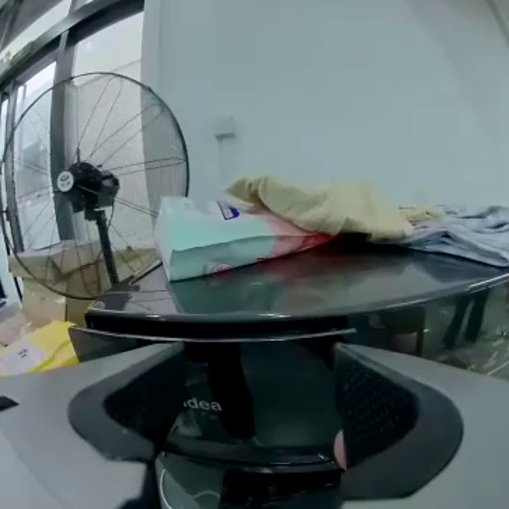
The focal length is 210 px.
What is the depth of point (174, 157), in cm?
86.5
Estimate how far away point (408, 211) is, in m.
0.22
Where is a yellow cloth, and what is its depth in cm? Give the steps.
Location: (320, 205)
Edge pixels: (317, 231), (323, 186)
Apparent span = √((323 - 317)² + (231 - 186)²) = 45 px
Real span ≈ 4.7 cm
Distance = focal length · real span / apparent span = 210 · 4.7 / 45 = 21.9 cm
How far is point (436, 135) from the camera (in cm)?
74.9
